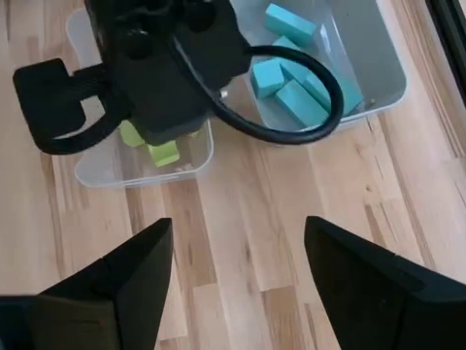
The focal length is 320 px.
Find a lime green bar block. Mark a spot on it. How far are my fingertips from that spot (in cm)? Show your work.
Where the fingertips would meet: at (243, 229), depth ≈ 10.9 cm
Lime green bar block: at (164, 154), depth ≈ 35.9 cm
Ahead = object depth - fingertip depth = 35.9 - 10.9 = 25.0 cm
Right of the fingertips ≈ -6.6 cm
Down from the fingertips ≈ -4.3 cm
Total distance = √(ahead² + right² + down²) = √(25.0² + (-6.6)² + (-4.3)²) = 26.2 cm
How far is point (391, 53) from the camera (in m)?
0.297
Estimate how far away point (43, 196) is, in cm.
39.6
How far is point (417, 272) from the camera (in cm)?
6.7
